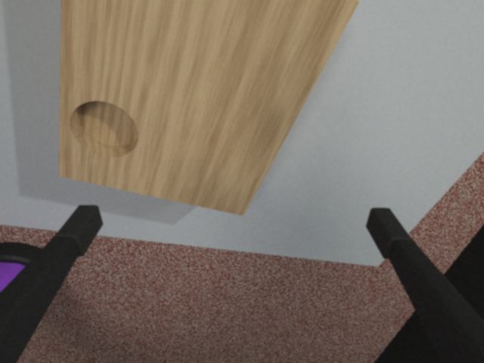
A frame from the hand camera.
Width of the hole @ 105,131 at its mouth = 43 millimeters
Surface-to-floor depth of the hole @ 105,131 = 15 millimeters
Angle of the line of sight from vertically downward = 40°
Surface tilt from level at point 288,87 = 0°
